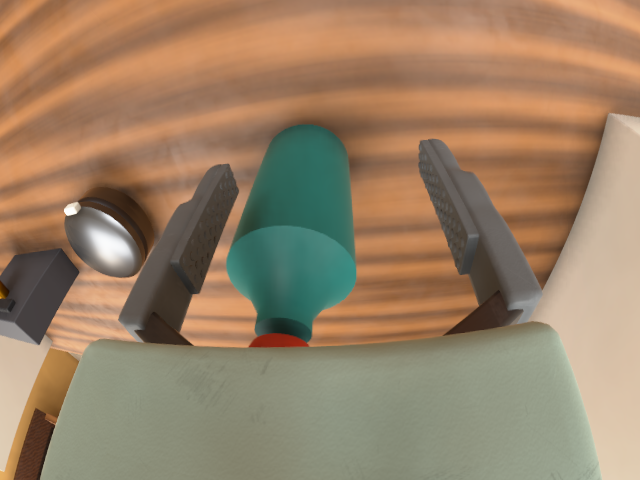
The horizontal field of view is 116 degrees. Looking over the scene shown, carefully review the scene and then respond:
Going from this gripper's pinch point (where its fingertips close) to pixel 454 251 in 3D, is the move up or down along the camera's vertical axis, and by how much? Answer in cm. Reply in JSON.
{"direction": "down", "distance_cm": 3.5}

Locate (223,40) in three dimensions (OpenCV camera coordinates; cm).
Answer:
(-6.8, -14.0, 18.3)

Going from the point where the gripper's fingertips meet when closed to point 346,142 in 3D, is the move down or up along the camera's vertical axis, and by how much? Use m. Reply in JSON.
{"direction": "up", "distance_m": 0.044}

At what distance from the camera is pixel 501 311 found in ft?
0.196

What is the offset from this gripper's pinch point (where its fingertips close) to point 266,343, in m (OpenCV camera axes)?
(-0.022, 0.072, -0.015)

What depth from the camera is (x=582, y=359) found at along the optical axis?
0.822 feet

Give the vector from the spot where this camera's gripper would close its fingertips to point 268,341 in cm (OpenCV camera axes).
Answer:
(-2.2, 7.1, -1.4)

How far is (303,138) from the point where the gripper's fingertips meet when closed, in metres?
0.086

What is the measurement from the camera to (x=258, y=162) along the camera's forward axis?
25.1 centimetres

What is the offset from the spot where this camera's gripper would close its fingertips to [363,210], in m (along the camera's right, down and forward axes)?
(0.037, 0.005, 0.150)

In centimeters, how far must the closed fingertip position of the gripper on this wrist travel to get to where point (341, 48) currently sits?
11.4

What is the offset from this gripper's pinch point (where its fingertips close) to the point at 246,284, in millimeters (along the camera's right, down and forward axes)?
(-38, 54, 19)

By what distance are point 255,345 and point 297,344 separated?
0.017m

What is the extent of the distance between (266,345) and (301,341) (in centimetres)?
1.5

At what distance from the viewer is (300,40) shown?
184mm

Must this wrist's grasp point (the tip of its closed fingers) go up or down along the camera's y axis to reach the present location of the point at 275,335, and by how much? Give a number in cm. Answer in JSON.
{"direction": "down", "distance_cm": 7.0}

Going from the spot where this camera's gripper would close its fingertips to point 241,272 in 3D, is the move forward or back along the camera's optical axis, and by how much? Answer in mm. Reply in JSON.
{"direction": "forward", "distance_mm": 18}

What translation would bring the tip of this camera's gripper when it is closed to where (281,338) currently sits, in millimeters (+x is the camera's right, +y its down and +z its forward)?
(-17, 70, -12)

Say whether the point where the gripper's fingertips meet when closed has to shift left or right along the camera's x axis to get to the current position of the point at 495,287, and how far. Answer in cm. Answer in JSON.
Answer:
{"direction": "right", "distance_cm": 4.0}
